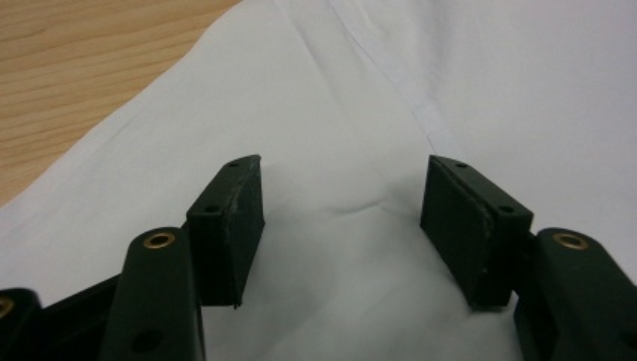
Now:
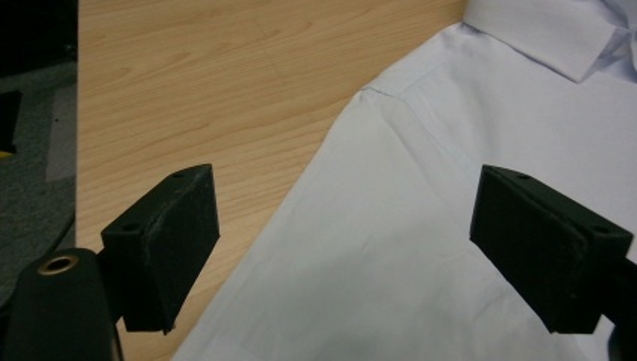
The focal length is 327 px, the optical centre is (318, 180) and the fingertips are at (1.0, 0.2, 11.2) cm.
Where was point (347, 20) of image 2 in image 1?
out of view
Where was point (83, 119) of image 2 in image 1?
out of view
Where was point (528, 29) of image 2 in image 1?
out of view
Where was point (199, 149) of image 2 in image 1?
[17, 62]
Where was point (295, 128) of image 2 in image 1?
[166, 36]
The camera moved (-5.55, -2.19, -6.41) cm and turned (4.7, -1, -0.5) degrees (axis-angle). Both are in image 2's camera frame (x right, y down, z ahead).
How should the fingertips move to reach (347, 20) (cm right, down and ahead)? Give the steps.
In image 1: out of view, so can't triangulate
Depth ≈ 31.3 cm
Right of the camera ≈ 2.8 cm
Down from the camera ≈ -15.5 cm
Offset = (right, down, depth) − fingertips = (2.8, -15.5, 31.3) − (1.0, 0.2, 11.2) = (1.8, -15.7, 20.1) cm
Between the fingers? no
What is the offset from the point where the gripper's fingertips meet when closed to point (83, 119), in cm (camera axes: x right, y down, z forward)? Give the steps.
In image 1: out of view, so can't triangulate
Depth ≈ 24.0 cm
Right of the camera ≈ -17.5 cm
Down from the camera ≈ -4.5 cm
Offset = (right, down, depth) − fingertips = (-17.5, -4.5, 24.0) − (1.0, 0.2, 11.2) = (-18.5, -4.7, 12.8) cm
Between the fingers? no
